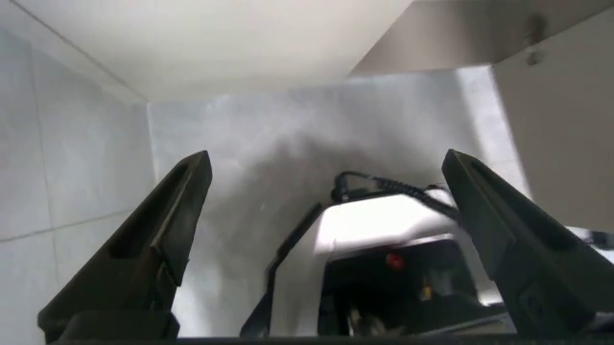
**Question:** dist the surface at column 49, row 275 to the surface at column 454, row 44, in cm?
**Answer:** 79.1 centimeters.

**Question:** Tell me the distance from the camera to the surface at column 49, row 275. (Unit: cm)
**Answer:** 32.5 centimeters.

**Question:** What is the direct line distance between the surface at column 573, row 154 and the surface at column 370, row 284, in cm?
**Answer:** 47.2 centimeters.

